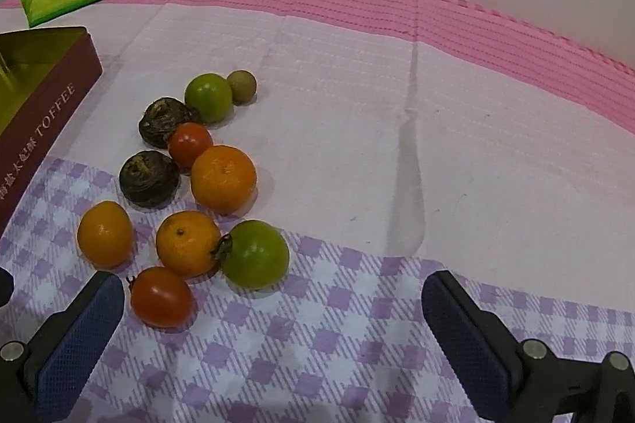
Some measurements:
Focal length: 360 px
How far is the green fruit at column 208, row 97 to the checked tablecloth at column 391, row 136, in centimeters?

13.9 cm.

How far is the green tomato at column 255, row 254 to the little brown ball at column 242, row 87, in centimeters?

14.2 cm.

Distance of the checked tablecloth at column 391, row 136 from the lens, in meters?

0.259 m.

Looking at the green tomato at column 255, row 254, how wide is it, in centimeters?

3.6 cm.

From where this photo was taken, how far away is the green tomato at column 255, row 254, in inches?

6.9 in.

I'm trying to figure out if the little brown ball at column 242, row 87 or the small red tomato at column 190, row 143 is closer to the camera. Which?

The small red tomato.

